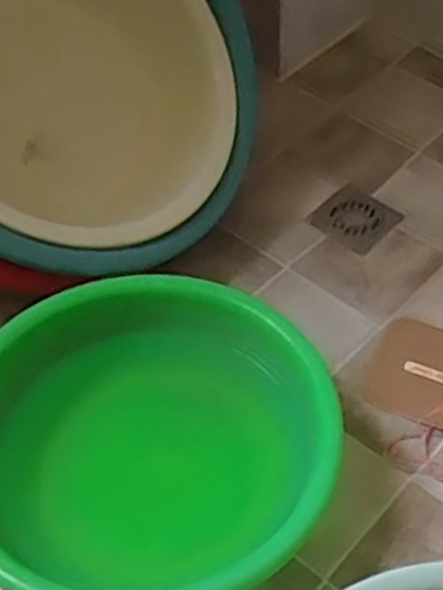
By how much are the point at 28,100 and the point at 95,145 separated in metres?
0.09

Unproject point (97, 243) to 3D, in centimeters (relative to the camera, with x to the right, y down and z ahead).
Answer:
(-13.1, -4.9, 84.4)

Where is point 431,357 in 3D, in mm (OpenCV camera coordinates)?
(252, 75, 850)

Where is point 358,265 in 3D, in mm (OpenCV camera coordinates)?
(181, -34, 961)

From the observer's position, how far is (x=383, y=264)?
37.62 inches

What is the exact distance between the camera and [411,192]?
105.2 cm

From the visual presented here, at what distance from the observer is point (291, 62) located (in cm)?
128.6

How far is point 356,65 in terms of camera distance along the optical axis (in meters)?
1.28

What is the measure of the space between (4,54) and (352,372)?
53.0cm

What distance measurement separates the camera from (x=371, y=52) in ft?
4.14

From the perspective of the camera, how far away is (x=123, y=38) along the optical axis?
956 mm

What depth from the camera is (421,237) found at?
1.00m

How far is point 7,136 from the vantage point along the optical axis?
36.79 inches

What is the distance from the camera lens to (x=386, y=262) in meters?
0.96
